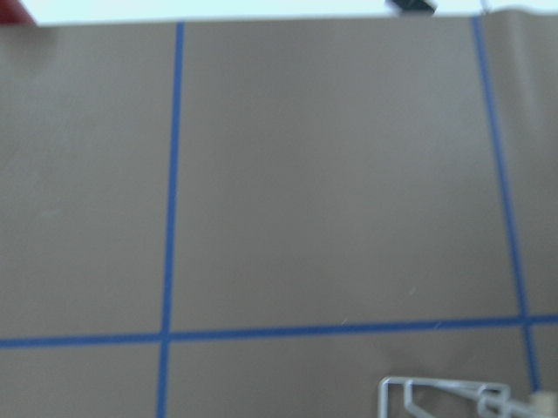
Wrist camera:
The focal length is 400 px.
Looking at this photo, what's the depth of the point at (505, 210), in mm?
Approximately 503mm
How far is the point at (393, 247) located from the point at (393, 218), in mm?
Approximately 37mm
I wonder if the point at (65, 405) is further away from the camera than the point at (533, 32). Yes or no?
No
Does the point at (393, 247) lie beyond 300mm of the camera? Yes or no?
Yes
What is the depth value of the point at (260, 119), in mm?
Approximately 527mm
